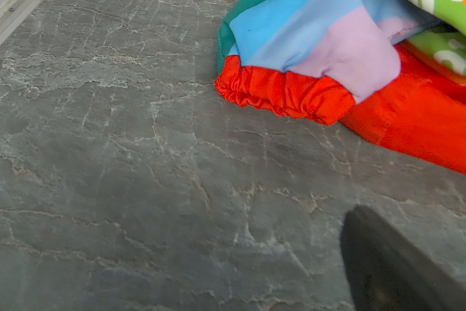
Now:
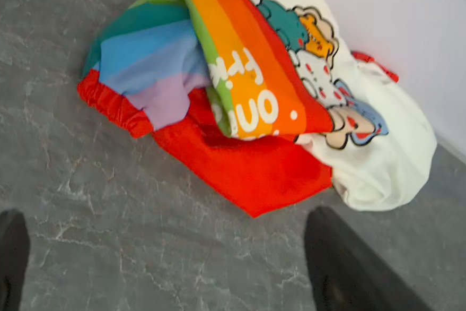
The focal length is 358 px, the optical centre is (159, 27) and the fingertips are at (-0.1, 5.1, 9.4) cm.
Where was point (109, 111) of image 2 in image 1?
[272, 98]
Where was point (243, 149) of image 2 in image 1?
out of view
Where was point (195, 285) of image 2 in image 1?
out of view
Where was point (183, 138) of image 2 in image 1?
[413, 105]
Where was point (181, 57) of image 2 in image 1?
out of view
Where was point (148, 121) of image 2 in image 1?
[340, 89]
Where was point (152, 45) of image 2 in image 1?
out of view
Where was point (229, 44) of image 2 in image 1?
out of view
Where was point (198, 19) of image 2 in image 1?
out of view
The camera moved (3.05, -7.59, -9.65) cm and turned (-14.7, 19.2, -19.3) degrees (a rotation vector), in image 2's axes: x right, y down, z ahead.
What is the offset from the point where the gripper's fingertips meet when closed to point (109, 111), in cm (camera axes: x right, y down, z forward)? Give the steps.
In image 1: (272, 98)
Lens distortion: small
Corrected for the turn = (272, 98) rotated by (14.7, -19.2, 19.3) degrees = (136, 17)
Shift in y = 17 − 111 = -94 px
Pixels from centre = 17 − 27 = -10 px
Depth = (focal length × move down − pixels from centre × move ahead) ÷ shift = (358 × (-7.59) − (-10) × (-9.65)) ÷ (-94) = (-2717.22 − 96.5) ÷ (-94) = -2813.72 ÷ (-94) = 29.9 cm
Right of the camera ≈ -4.2 cm
Down from the camera ≈ 6.6 cm
From the fingertips = (right, down, depth) − fingertips = (-4.2, 6.6, 29.9) − (-0.1, 5.1, 9.4) = (-4.1, 1.5, 20.5) cm
Between the fingers? no
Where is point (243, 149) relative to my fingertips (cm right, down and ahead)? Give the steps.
In image 1: out of view, so can't triangulate
Estimated depth ≈ 34.0 cm
Right of the camera ≈ 7.9 cm
Down from the camera ≈ 10.8 cm
From the fingertips = (right, down, depth) − fingertips = (7.9, 10.8, 34.0) − (-0.1, 5.1, 9.4) = (8.0, 5.7, 24.6) cm
Between the fingers? no
